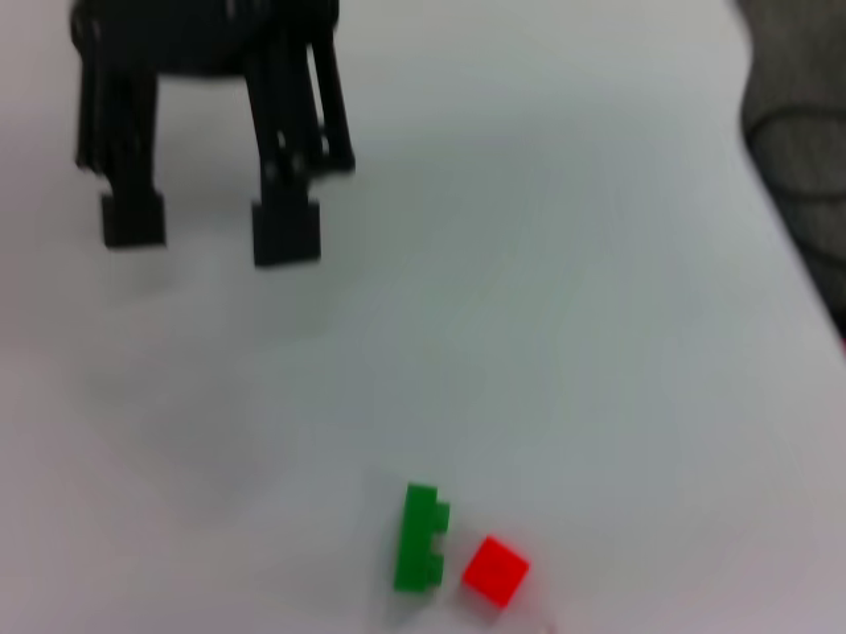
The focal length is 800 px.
Input: gripper aperture needed for the red square in centimeters?
Output: 1.5
